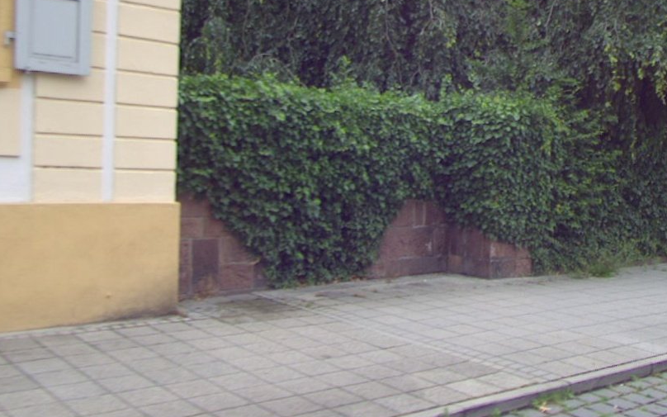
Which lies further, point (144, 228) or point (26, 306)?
point (144, 228)

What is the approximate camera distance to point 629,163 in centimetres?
1099

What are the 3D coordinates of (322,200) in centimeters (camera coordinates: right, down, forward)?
(-12, -9, 877)

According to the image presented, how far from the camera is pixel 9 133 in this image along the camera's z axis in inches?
240

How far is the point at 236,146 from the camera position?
789cm

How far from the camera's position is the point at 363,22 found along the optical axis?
1086 centimetres

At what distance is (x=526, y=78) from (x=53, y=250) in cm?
578

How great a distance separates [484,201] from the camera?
9.37 m

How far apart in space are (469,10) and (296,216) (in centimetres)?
453

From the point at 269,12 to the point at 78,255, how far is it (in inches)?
254

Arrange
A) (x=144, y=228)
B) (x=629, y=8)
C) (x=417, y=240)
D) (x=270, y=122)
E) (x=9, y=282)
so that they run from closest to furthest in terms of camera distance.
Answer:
(x=9, y=282), (x=144, y=228), (x=270, y=122), (x=417, y=240), (x=629, y=8)

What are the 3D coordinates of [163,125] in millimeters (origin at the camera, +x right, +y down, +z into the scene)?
(-1402, -668, 6844)

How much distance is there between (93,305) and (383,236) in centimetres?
369

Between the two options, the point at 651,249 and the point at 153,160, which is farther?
the point at 651,249

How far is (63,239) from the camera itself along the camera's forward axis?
6.37 m

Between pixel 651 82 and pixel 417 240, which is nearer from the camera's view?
pixel 417 240

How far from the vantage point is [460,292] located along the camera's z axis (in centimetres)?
841

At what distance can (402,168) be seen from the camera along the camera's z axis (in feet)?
30.2

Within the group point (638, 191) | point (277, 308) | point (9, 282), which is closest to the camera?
point (9, 282)

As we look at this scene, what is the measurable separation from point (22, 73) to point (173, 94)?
122cm

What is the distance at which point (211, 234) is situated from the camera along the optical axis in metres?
7.90

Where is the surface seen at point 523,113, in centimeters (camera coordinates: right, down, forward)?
(219, -105, 931)

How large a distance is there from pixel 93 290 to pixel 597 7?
760 cm
